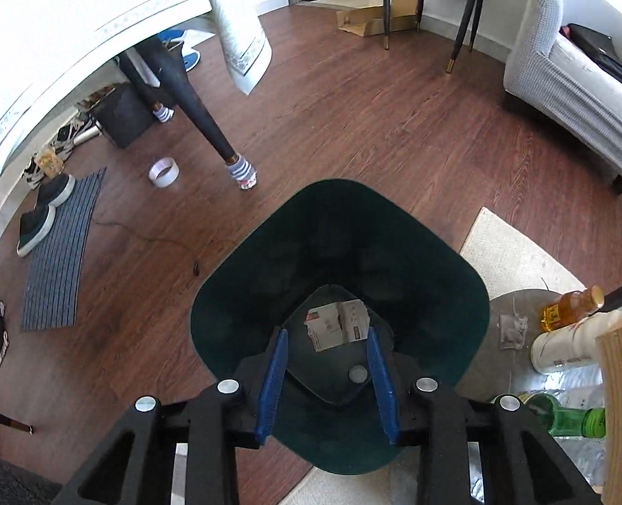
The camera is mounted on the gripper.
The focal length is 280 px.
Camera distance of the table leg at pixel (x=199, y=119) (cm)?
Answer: approx. 45.6 centimeters
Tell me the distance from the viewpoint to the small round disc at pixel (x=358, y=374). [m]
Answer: approx. 0.434 meters
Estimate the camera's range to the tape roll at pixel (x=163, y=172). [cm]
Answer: approx. 69.1 centimeters
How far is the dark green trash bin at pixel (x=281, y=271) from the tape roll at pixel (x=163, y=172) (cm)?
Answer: approx. 56.7 centimeters
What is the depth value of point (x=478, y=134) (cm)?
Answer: approx. 68.9 centimeters
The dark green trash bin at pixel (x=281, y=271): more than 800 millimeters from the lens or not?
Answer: nope
